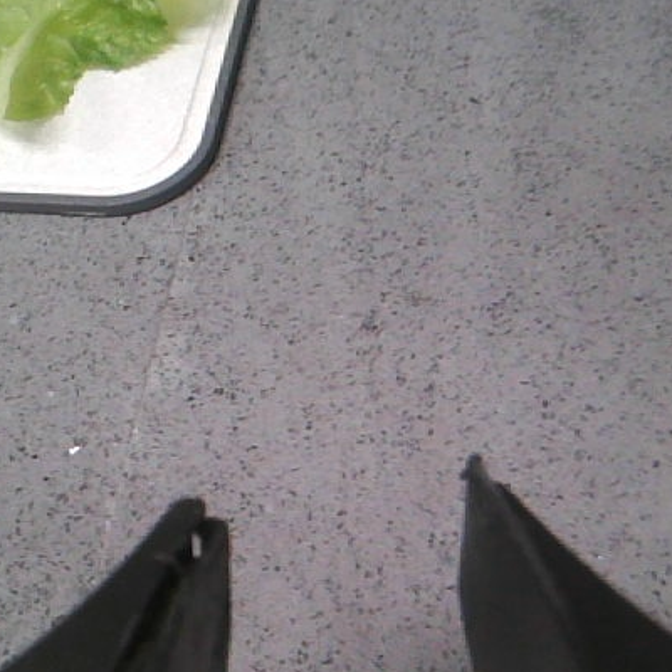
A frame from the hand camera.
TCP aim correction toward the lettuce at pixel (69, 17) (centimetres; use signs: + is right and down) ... (-13.1, -6.9)
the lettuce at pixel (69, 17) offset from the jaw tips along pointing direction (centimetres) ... 33.9
